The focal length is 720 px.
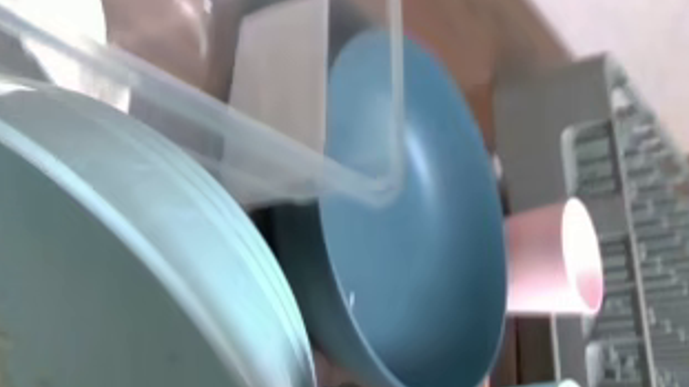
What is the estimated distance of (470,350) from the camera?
0.43m

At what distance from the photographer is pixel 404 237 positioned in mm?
460

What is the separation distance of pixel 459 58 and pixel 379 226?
0.23 m

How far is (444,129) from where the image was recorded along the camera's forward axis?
464 millimetres

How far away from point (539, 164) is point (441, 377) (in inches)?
10.45

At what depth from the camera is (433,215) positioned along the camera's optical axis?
0.47 m

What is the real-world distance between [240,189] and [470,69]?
406 millimetres

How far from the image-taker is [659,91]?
97.8 cm

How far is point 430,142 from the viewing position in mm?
469

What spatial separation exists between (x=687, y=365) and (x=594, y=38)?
42.6cm

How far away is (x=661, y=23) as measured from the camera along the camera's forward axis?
0.84 metres

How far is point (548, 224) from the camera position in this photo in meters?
0.47

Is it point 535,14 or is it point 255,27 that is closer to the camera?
point 255,27

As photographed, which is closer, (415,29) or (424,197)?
(424,197)

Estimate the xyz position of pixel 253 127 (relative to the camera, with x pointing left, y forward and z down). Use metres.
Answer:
(0.027, 0.209, -0.019)

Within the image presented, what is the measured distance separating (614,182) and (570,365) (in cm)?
14.6

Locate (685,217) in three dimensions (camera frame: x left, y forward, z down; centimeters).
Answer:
(-43.3, 93.4, 3.0)

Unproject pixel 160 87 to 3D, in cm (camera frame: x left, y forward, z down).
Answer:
(4.7, 18.1, -2.7)

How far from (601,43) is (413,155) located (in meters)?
0.51

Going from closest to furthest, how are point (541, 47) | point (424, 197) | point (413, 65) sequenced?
point (413, 65) → point (424, 197) → point (541, 47)

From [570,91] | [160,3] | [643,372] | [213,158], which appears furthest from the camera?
[570,91]

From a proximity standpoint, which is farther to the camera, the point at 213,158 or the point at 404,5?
the point at 404,5

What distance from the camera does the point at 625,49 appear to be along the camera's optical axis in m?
0.89
